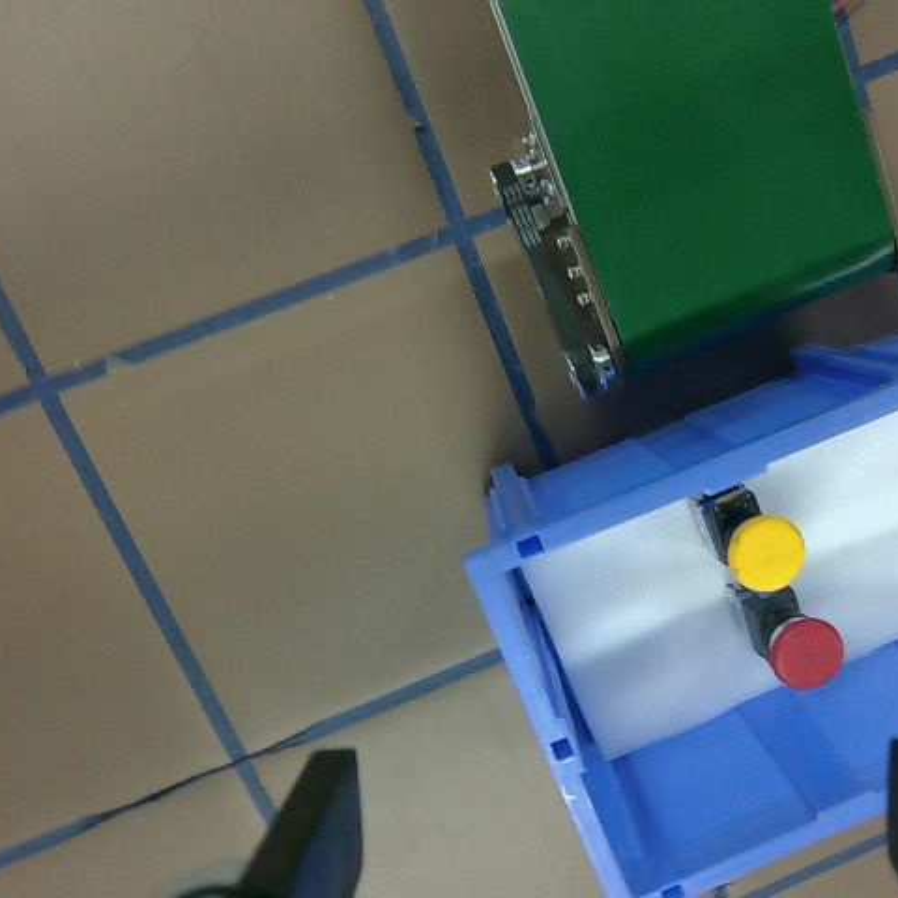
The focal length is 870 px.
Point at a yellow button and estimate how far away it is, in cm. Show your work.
Pixel: (767, 550)
Endpoints: (732, 570), (802, 535)
Span in the image = √((802 − 732)² + (570 − 535)²) = 78 px
True span ≈ 3.9 cm
Distance = focal length × true span ÷ span in the image = 870 × 3.9 ÷ 78 = 43.5 cm
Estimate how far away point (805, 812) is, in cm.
44.2
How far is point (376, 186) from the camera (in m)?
0.46
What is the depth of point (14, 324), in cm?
45.3
